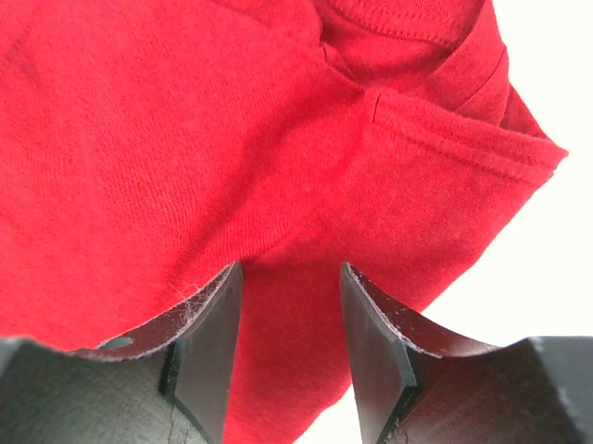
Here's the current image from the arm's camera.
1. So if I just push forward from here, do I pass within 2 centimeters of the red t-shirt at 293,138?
no
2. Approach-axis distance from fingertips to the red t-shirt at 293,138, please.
about 4.7 centimeters
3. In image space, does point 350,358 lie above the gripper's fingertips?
no
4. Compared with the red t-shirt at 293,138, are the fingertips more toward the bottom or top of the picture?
bottom
